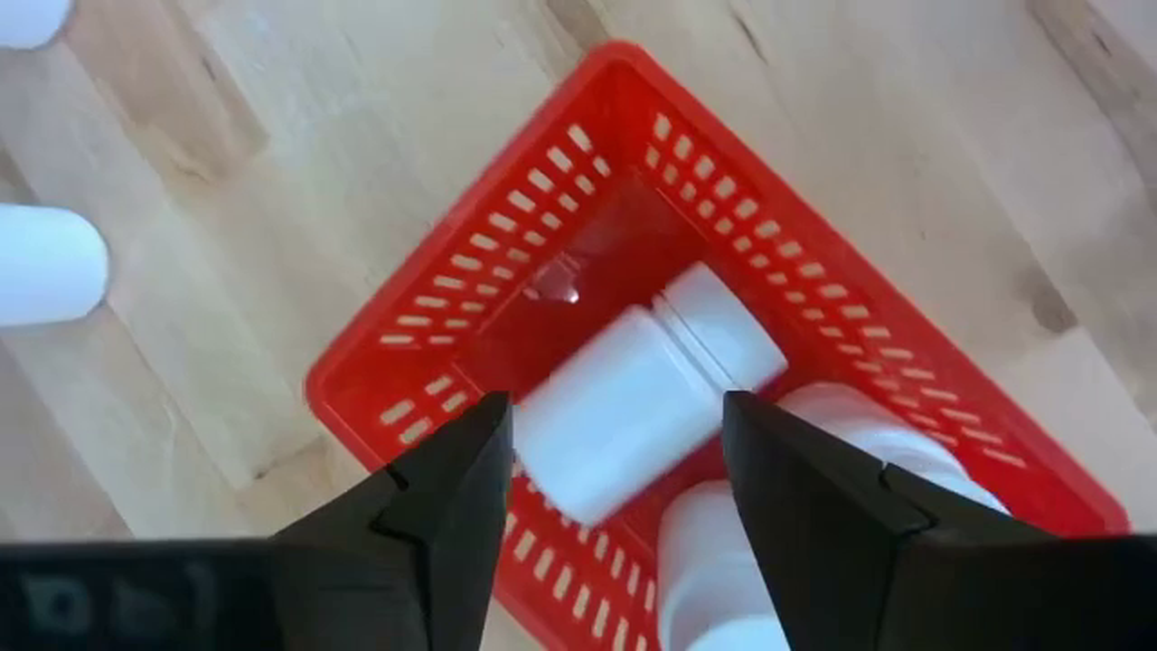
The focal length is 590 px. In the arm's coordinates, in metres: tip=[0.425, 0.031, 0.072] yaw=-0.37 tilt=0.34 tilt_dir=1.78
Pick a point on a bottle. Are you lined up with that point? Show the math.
Bottle: at (620, 415)
Where the gripper would land: (645, 385)
Error right in the picture ≈ -0.007 m
Error up in the picture ≈ -0.008 m
Picture right, in the arm's axes = (cos(yaw), sin(yaw)) = (cos(-0.37), sin(-0.37)) = (0.932, -0.362)
Picture up, in the arm's axes = (-sin(yaw), cos(yaw)) = (0.362, 0.932)
Move = error right × picture right + error up × picture up = -0.007 × (0.932, -0.362) + (-0.008) × (0.362, 0.932) = (-0.009, -0.005) m
New position = tip + move = (0.425, 0.031) + (-0.009, -0.005) = (0.416, 0.026) m
Distance to move = √((-0.009)² + (-0.005)²) = 0.010 m
Lined up (within 0.02 m)? 0.010 < 0.02, so yes
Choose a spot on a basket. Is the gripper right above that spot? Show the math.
Basket: at (624, 192)
Where the gripper would land: (645, 385)
Error right in the picture ≈ -0.010 m
Error up in the picture ≈ 0.053 m
Picture right, in the arm's axes = (cos(yaw), sin(yaw)) = (cos(-0.37), sin(-0.37)) = (0.932, -0.362)
Picture up, in the arm's axes = (-sin(yaw), cos(yaw)) = (0.362, 0.932)
Move = error right × picture right + error up × picture up = -0.010 × (0.932, -0.362) + 0.053 × (0.362, 0.932) = (0.010, 0.053) m
New position = tip + move = (0.425, 0.031) + (0.010, 0.053) = (0.435, 0.084) m
Distance to move = √(0.010² + 0.053²) = 0.054 m
Lined up (within 0.02 m)? 0.054 ≥ 0.02, so no
